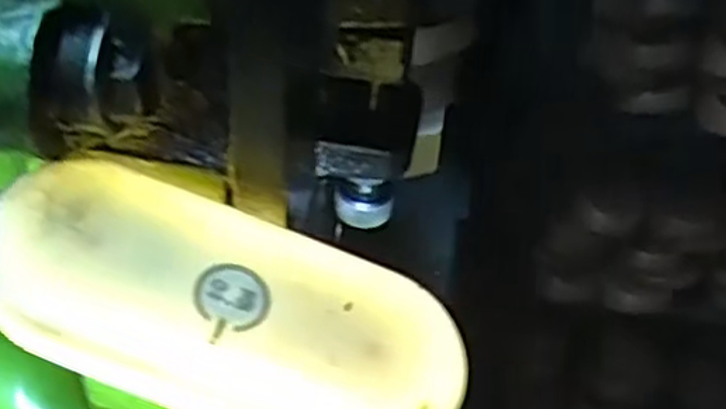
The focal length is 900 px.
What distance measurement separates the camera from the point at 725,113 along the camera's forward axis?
880 mm

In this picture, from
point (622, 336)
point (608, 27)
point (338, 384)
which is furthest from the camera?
point (622, 336)

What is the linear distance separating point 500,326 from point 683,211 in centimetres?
23.8

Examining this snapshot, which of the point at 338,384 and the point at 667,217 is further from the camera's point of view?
the point at 667,217

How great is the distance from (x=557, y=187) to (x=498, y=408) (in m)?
0.338

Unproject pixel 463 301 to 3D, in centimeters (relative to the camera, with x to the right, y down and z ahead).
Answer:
(11.4, 11.1, 103.1)

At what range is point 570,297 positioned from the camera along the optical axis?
1.018 m

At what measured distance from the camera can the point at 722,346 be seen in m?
1.057

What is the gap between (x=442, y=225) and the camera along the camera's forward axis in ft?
3.107

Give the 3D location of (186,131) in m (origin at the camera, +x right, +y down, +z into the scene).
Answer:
(-0.030, -0.013, 0.155)

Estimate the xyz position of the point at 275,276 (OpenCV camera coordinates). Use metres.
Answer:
(-0.015, 0.012, 0.150)

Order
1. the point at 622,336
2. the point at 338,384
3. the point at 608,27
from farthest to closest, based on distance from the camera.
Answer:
1. the point at 622,336
2. the point at 608,27
3. the point at 338,384

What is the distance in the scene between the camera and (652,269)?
3.246ft

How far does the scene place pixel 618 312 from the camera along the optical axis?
1023 millimetres

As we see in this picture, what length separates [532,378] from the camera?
109.3 cm

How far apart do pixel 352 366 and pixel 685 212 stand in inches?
34.07

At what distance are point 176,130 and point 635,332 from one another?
3.172 ft

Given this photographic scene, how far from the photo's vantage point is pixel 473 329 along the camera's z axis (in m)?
1.041

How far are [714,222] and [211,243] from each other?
2.912 ft

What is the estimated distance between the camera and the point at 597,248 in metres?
0.985

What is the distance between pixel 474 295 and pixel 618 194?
0.195 meters

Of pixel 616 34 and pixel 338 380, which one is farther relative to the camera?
pixel 616 34

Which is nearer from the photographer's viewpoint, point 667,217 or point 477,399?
point 667,217
